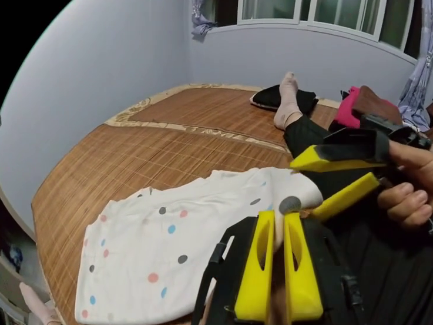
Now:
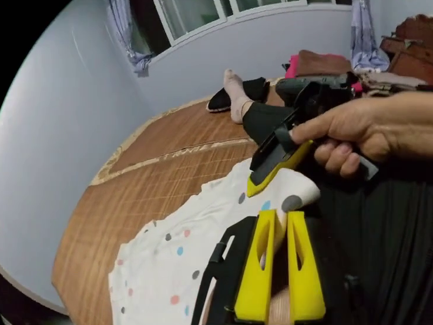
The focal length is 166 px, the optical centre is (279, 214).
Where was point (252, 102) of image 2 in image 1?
[301, 114]
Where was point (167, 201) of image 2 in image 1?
[182, 176]
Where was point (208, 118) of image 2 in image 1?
[249, 109]
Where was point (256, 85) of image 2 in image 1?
[306, 98]
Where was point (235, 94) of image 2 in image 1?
[288, 99]
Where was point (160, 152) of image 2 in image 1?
[189, 121]
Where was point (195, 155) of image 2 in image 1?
[227, 142]
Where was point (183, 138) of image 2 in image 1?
[217, 118]
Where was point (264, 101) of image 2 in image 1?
[309, 117]
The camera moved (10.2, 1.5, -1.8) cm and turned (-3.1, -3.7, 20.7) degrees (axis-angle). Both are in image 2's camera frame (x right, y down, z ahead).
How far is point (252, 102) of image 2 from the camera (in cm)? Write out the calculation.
Match in image 1: (301, 114)
Lens distortion: too large to triangulate
Depth: about 72.8 cm
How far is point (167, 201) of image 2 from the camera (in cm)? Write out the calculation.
Match in image 1: (182, 176)
Lens distortion: too large to triangulate
Depth: about 60.0 cm
